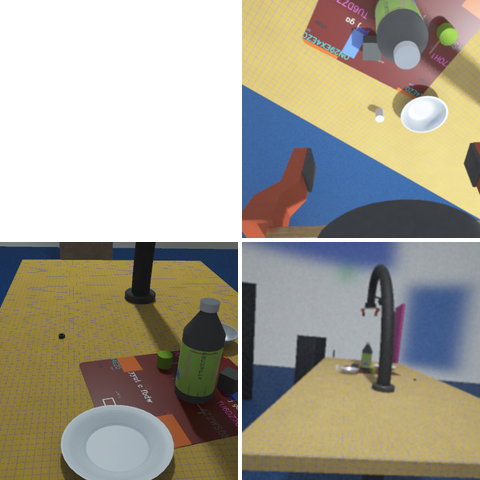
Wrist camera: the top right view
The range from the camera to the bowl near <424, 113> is 0.559 meters.
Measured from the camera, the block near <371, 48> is 0.434 meters away.
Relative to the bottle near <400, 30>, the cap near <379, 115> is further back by 0.236 meters.
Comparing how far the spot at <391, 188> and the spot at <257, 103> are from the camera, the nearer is the spot at <257, 103>.
